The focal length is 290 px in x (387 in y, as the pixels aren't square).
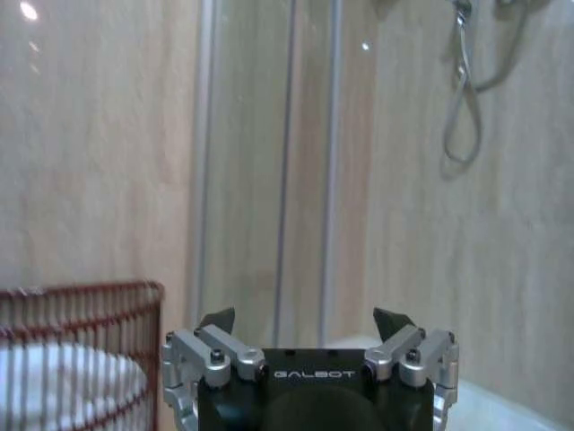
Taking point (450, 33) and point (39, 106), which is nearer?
point (39, 106)

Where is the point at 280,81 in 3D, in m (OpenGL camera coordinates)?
(-0.034, 0.361, -1.004)

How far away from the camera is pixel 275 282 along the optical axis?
1.045 m

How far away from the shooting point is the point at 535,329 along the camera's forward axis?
907 millimetres

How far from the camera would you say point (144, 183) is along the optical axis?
75.3 centimetres

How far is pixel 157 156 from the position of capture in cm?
76.8

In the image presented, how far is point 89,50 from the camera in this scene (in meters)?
0.666

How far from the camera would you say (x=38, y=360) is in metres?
0.479

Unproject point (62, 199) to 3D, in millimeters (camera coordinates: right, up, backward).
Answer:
(-511, 36, -650)

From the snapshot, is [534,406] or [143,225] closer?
[143,225]

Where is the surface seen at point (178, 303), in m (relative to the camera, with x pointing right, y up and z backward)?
(-0.314, -0.174, -0.817)

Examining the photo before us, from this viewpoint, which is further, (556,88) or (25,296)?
(556,88)

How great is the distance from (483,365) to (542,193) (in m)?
0.462

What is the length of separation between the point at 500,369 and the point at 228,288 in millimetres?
918

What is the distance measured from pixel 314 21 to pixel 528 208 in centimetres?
88.4

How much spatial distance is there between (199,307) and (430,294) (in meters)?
0.866

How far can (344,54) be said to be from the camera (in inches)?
48.37

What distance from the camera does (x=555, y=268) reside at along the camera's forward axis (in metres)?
0.882

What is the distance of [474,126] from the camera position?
1062 mm

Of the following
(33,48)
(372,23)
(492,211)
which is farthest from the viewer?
(372,23)

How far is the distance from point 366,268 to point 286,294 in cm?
45.2

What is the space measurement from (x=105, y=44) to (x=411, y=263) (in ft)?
3.784

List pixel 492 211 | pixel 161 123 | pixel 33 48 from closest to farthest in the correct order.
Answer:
pixel 33 48, pixel 161 123, pixel 492 211
